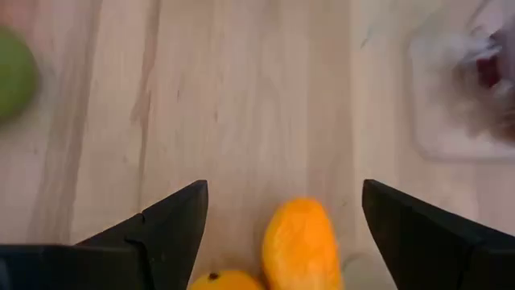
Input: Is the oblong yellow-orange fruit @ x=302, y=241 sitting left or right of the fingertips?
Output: right
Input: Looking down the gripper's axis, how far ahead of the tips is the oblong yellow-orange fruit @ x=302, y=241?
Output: approx. 0.050 metres
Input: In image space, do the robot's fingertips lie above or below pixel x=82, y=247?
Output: above
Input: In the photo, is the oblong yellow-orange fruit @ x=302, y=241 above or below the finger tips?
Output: below
